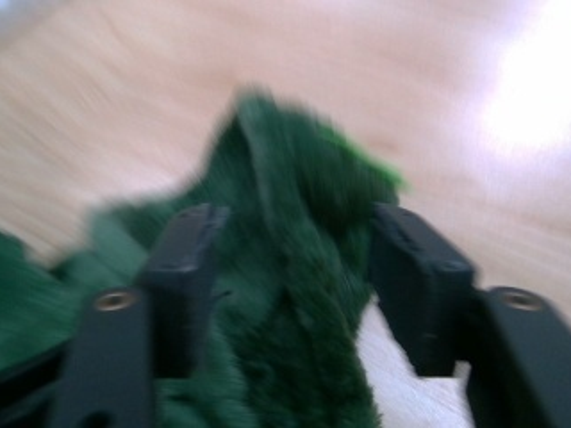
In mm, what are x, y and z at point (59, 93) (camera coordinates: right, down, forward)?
(-119, -64, 197)

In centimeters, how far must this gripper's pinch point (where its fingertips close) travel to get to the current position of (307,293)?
2.7

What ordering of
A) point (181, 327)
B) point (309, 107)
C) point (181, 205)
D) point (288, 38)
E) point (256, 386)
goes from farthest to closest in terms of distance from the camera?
point (288, 38) → point (309, 107) → point (181, 205) → point (256, 386) → point (181, 327)

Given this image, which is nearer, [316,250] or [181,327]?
[181,327]

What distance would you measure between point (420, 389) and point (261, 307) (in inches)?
2.38

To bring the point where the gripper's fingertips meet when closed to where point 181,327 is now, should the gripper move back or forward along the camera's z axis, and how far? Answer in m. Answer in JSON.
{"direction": "back", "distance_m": 0.044}

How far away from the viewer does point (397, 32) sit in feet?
0.719

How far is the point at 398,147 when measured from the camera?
183mm

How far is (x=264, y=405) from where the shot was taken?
11.3 cm

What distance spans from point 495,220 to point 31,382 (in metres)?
0.168

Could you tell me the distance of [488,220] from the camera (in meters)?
0.165

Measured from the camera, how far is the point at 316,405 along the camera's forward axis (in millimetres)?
113

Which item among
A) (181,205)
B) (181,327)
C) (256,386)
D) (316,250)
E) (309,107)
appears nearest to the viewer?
(181,327)

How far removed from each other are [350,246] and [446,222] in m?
0.045

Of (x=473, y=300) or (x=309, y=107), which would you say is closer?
(x=473, y=300)

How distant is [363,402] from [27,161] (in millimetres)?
177

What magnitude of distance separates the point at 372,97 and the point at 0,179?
182 millimetres

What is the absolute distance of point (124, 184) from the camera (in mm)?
171

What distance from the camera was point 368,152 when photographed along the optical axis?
7.13 inches

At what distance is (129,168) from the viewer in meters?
0.176

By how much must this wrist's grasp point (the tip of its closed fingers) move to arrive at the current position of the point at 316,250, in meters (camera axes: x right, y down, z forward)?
(0.009, 0.007, 0.026)

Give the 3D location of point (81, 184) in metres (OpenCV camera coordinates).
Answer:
(-0.093, -0.013, 0.171)

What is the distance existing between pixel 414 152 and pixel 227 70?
10.5 cm

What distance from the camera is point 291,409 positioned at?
113 mm

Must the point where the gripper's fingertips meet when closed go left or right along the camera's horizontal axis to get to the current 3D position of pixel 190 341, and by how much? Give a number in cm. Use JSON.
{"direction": "left", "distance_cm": 1.9}

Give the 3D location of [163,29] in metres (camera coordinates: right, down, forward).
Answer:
(-0.071, -0.108, 0.221)

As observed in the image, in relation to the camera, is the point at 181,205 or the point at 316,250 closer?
the point at 316,250
